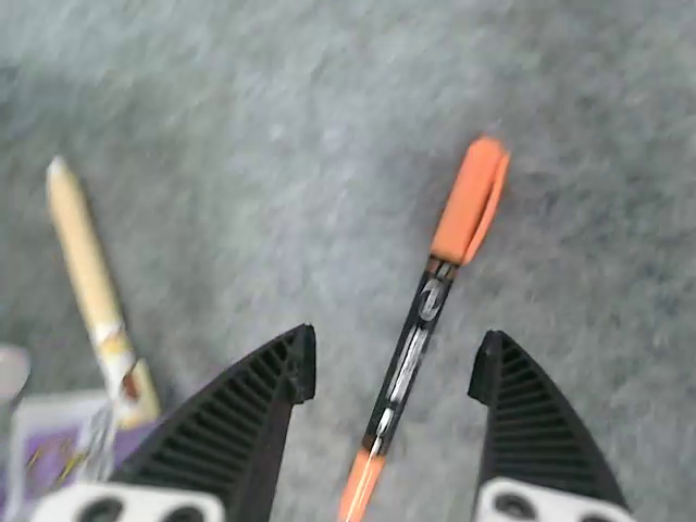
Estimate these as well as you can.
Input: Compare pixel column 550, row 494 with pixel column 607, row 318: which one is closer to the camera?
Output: pixel column 550, row 494
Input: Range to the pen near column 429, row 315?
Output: about 181 mm
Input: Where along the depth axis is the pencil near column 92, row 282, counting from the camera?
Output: about 198 mm
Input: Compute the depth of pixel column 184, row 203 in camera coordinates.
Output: about 200 mm
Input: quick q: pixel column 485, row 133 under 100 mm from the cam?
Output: nope
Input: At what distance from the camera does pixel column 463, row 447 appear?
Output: about 181 mm
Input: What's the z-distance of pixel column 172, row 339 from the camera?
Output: about 200 mm
